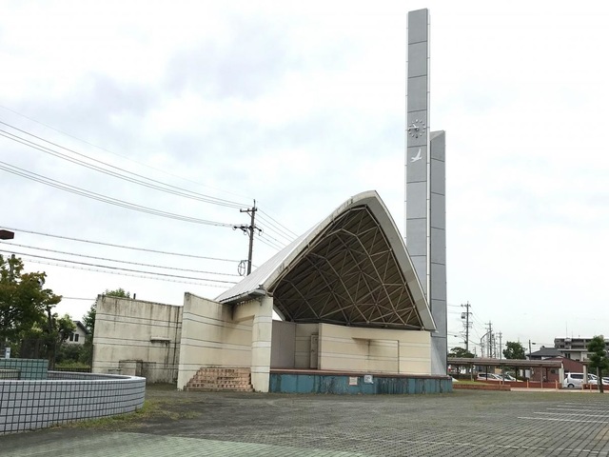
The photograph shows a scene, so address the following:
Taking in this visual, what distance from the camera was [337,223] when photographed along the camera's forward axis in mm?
32281

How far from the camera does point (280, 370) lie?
26.7m

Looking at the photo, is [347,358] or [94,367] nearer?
[94,367]

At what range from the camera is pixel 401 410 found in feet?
55.5

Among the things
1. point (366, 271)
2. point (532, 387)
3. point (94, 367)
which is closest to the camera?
point (94, 367)

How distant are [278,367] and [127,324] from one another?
12180 millimetres

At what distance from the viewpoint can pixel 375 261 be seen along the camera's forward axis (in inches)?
1484

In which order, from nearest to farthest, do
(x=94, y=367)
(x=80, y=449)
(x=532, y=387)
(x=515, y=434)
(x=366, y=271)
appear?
(x=80, y=449), (x=515, y=434), (x=94, y=367), (x=366, y=271), (x=532, y=387)

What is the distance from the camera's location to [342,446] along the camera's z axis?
8961 mm

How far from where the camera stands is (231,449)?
8.29 metres

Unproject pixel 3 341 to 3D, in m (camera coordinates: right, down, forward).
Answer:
(-18.96, 7.10, 36.12)

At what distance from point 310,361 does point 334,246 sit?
8841 mm

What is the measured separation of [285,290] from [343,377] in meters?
13.8

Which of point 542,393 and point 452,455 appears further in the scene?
point 542,393

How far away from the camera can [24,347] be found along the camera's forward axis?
898 inches

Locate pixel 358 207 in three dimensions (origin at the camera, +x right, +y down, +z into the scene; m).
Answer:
(3.04, -1.21, 32.41)

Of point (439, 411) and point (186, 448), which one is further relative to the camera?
point (439, 411)

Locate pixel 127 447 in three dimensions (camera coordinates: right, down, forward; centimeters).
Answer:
(-257, 318, 835)

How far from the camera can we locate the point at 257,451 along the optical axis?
8.16 metres

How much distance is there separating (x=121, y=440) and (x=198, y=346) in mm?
20342

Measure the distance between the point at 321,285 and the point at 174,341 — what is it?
38.1 feet

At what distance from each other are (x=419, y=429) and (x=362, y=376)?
57.4ft

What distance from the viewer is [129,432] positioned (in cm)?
983
